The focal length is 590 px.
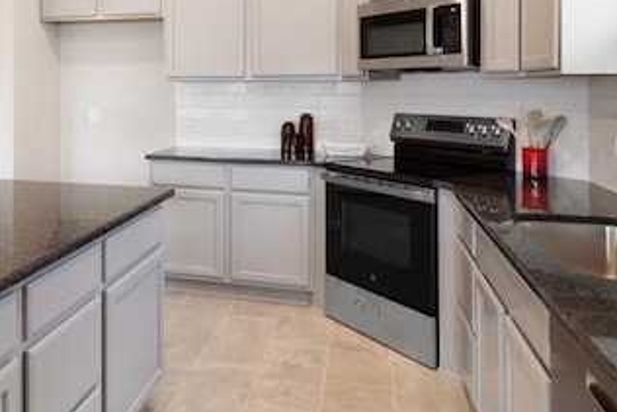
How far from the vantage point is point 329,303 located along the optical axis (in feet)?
12.0

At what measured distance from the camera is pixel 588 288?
1.45 m

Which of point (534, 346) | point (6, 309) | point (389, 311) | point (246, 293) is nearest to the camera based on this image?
point (6, 309)

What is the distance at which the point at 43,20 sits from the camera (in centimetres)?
384

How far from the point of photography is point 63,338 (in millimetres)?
1592

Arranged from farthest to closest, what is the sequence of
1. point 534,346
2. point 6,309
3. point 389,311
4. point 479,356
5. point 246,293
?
1. point 246,293
2. point 389,311
3. point 479,356
4. point 534,346
5. point 6,309

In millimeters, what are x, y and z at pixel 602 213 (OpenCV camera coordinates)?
(970, 6, 2271)

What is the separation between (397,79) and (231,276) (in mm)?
1625

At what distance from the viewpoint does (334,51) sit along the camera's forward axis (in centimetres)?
369

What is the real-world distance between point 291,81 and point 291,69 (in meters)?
0.21

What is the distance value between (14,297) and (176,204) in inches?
96.4

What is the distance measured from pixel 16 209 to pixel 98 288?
1.39ft

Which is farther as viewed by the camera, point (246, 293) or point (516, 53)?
point (246, 293)

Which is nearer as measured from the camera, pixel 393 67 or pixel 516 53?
pixel 516 53

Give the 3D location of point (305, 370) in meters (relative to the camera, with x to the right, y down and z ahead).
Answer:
(-0.04, 0.77, 2.99)

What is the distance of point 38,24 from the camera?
3.82 metres

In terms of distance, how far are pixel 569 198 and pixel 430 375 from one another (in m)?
1.04

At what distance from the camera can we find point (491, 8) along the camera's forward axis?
295 centimetres

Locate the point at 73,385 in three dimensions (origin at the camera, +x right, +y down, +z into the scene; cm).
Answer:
(-69, 52, 168)

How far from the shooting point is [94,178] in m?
4.35

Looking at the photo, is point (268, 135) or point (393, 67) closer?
point (393, 67)

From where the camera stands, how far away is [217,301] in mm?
3824

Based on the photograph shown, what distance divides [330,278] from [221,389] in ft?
3.58
